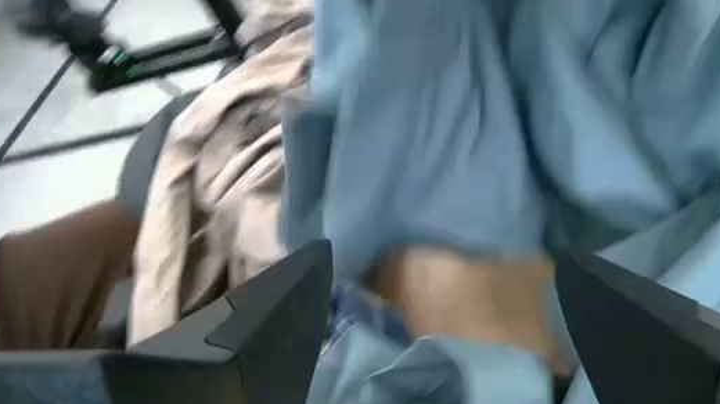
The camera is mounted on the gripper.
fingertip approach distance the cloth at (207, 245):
25.0 cm
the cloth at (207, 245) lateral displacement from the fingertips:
left 18.4 cm
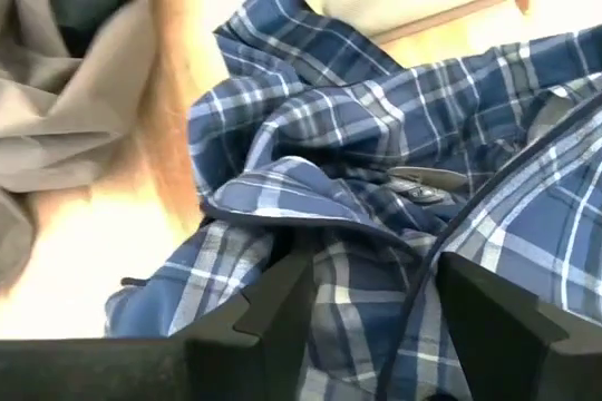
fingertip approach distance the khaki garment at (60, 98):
9.1 cm
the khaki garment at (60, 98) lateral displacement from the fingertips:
left 15.4 cm
